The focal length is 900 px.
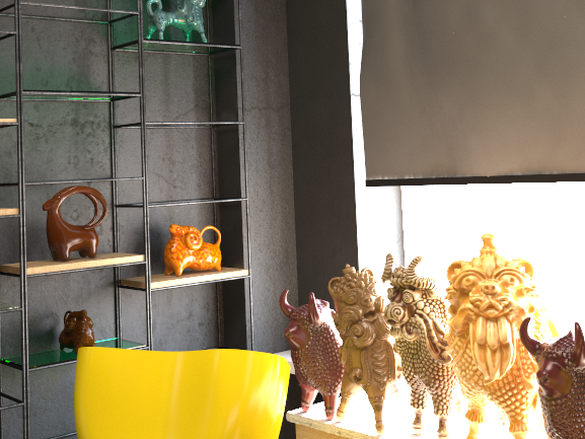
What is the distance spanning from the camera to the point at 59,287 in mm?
3779

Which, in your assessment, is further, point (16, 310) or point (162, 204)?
point (162, 204)

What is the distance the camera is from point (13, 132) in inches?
143

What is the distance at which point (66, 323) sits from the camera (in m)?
3.65

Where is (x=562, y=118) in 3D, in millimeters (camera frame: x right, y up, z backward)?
(933, 346, -3029)

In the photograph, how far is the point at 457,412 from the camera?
316cm

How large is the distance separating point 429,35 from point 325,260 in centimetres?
117

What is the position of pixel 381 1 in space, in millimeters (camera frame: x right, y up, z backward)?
(373, 917, -3698)

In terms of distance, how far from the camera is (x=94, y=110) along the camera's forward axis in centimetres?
384

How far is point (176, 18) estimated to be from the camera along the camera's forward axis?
12.8 feet

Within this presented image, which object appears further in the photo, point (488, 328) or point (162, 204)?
point (162, 204)

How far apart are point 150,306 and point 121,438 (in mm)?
1036

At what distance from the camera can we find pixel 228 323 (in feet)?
13.9

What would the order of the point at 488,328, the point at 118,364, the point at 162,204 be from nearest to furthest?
the point at 488,328 → the point at 118,364 → the point at 162,204

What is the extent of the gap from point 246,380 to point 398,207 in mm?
1668

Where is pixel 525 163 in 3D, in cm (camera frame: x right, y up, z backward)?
(84, 20, -318)

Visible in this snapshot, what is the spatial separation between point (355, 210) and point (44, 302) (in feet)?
4.33

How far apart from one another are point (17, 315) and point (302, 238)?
4.18ft

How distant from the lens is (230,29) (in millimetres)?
4071

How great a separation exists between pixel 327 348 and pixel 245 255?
1.04 m

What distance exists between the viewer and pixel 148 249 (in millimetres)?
3710

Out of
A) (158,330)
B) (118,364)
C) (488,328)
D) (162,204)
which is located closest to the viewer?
(488,328)

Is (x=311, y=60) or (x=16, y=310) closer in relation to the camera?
(x=16, y=310)
